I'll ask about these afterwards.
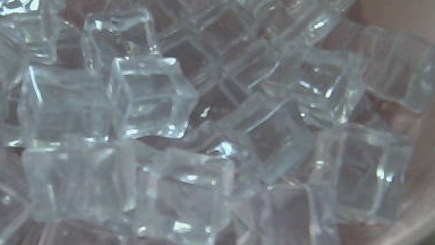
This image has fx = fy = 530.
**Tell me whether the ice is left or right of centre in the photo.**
left

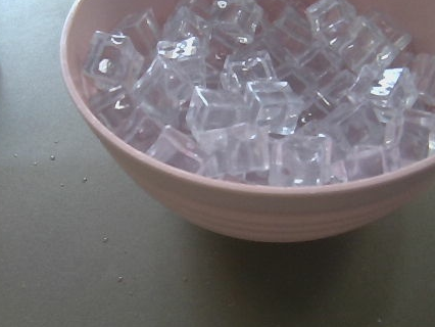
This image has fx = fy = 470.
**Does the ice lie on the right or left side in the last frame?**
left

